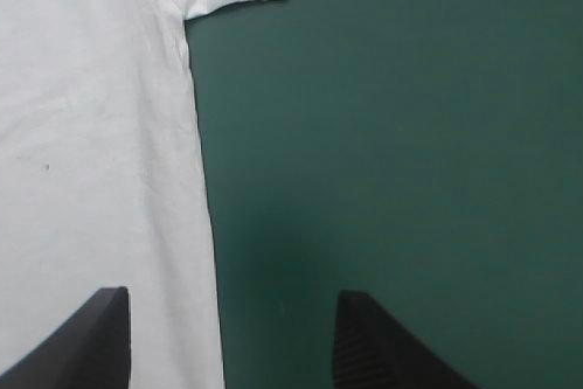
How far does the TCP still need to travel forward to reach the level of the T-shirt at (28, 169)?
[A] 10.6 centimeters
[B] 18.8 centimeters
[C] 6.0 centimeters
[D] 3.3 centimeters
B

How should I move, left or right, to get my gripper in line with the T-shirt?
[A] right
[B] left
B

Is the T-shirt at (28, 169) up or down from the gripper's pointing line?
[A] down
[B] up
A

